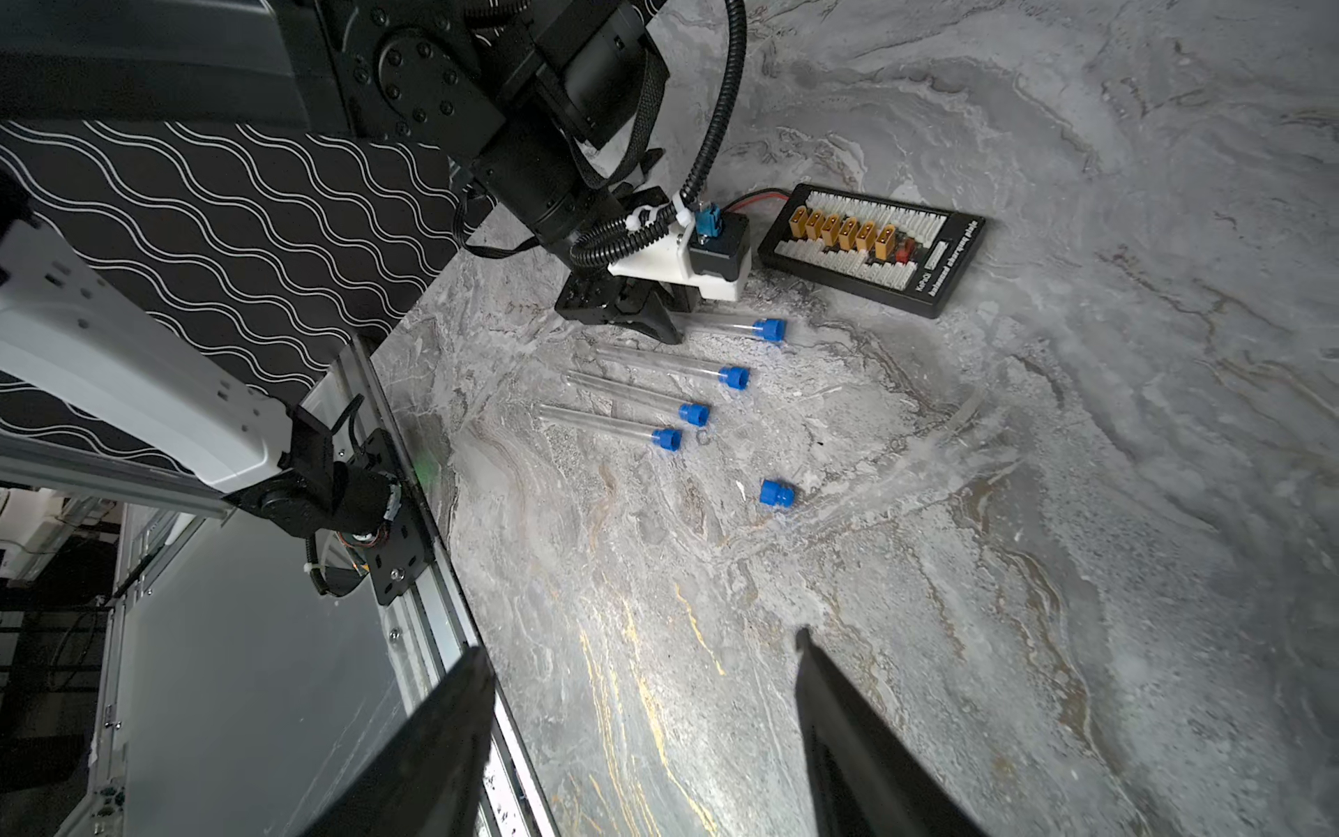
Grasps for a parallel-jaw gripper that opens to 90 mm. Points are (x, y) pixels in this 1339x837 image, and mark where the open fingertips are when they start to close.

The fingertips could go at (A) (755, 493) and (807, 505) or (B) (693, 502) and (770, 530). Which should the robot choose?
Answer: A

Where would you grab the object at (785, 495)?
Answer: [[774, 525], [786, 472]]

